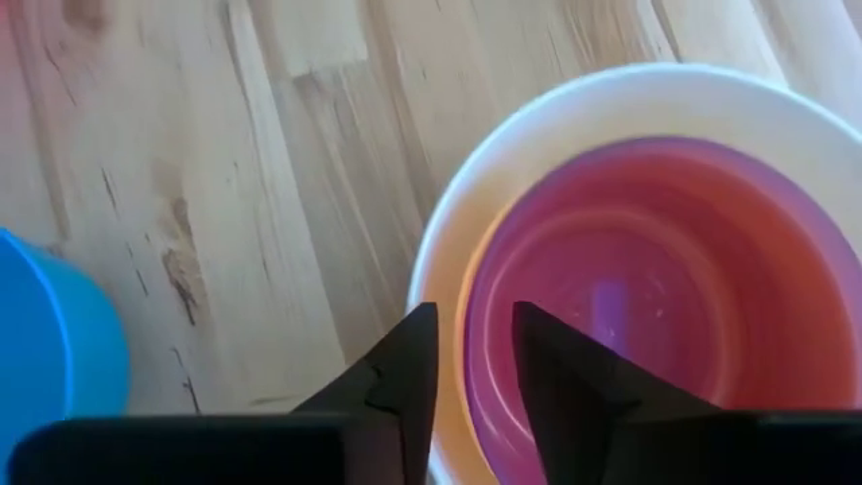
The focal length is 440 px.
### To center the blue bowl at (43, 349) on the gripper's axis, what sideways and vertical motion is required in mm? Return JSON. Use signs: + is left and down.
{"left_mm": 156, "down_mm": 36}

### Depth reading at the blue bowl in mm? Return JSON.
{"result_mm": 159}

